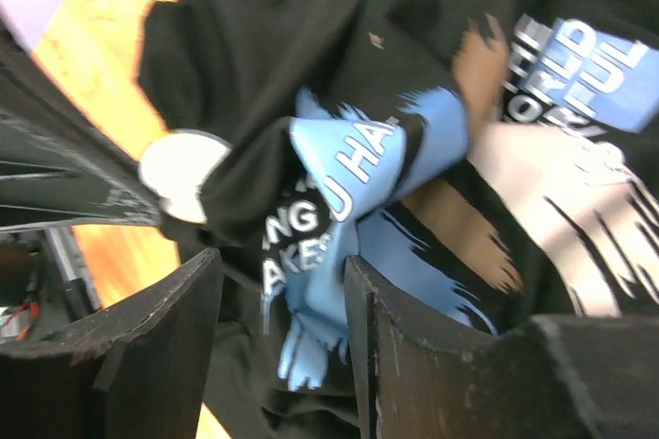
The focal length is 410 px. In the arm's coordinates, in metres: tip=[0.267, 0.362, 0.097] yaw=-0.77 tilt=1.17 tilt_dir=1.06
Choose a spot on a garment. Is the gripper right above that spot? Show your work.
Garment: pixel (526, 238)
Where the gripper would land: (289, 260)
Offset right in the image ≈ 0.078 m
Offset up in the image ≈ 0.009 m
Image right, in the arm's axes = (cos(yaw), sin(yaw)) = (cos(-0.77), sin(-0.77)) = (0.718, -0.696)
Image up, in the arm's axes = (-sin(yaw), cos(yaw)) = (0.696, 0.718)
Move = offset right * image right + offset up * image up = 0.078 * (0.718, -0.696) + 0.009 * (0.696, 0.718) = (0.062, -0.048) m
New position = tip + move = (0.267, 0.362) + (0.062, -0.048) = (0.329, 0.314) m
Length of the move = sqrt(0.062^2 + (-0.048)^2) = 0.078 m
Lined up (within 0.02 m)? 0.078 >= 0.02, so no
